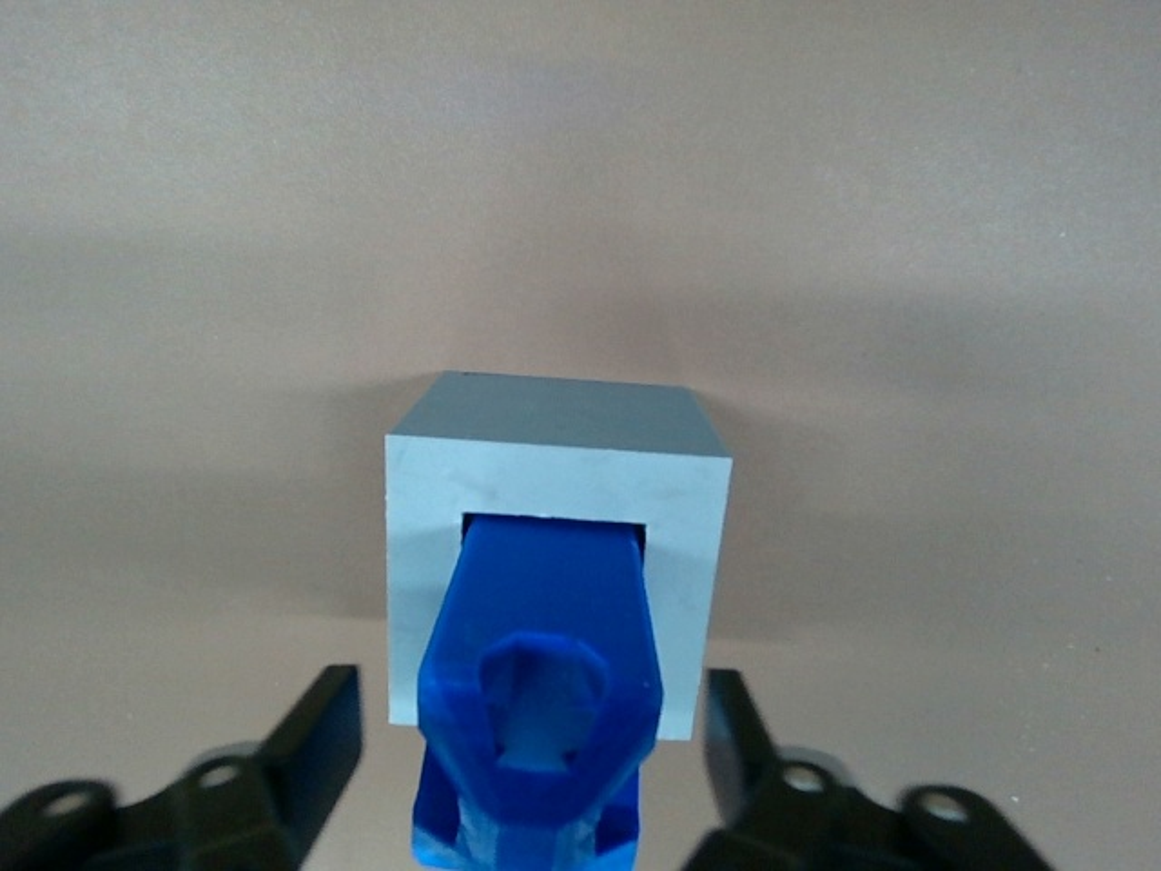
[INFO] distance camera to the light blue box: 0.18m.
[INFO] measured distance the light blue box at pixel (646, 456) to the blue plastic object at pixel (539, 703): 0.07m.
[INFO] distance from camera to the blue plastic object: 0.13m.
